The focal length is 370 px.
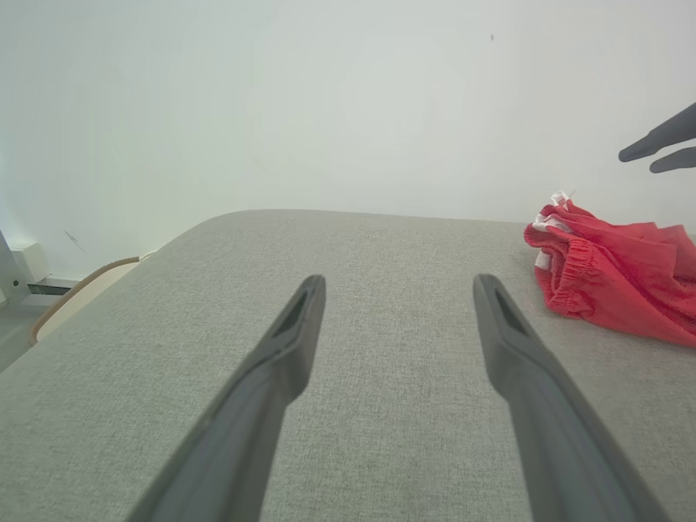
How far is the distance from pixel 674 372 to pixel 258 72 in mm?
712

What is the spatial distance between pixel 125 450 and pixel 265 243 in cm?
26.4

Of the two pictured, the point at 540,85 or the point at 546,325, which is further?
the point at 540,85

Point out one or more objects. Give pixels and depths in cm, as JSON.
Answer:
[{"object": "garment", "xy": [646, 291], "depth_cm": 25.3}]

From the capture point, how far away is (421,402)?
238mm

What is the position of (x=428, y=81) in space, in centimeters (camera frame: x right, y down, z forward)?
(13.6, -30.3, 61.5)

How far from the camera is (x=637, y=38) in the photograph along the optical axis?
0.52 meters

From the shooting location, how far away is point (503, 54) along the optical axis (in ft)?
1.89

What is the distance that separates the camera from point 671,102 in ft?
1.78

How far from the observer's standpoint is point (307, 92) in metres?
0.66

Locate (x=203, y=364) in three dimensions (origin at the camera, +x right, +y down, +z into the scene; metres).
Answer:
(-0.105, 0.076, 0.281)

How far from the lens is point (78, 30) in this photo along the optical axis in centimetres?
69.7

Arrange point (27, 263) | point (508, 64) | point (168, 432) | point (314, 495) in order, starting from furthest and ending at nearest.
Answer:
point (27, 263), point (508, 64), point (168, 432), point (314, 495)

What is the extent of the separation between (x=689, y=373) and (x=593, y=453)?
28.1 cm

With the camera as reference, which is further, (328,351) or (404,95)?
(404,95)

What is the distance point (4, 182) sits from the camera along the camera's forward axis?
0.87 meters

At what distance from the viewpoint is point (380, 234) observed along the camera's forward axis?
0.45 meters

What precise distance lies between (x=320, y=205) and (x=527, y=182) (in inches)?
15.71
